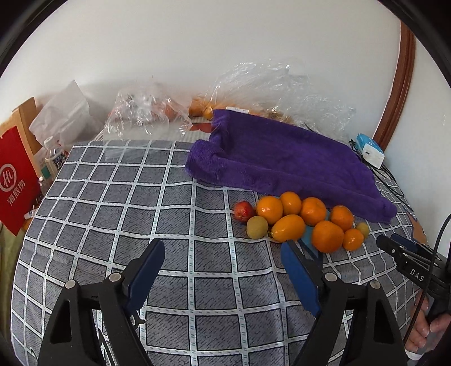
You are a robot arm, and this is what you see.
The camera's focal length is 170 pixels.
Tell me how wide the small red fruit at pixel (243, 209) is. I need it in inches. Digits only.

0.9

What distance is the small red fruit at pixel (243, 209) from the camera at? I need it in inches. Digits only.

7.5

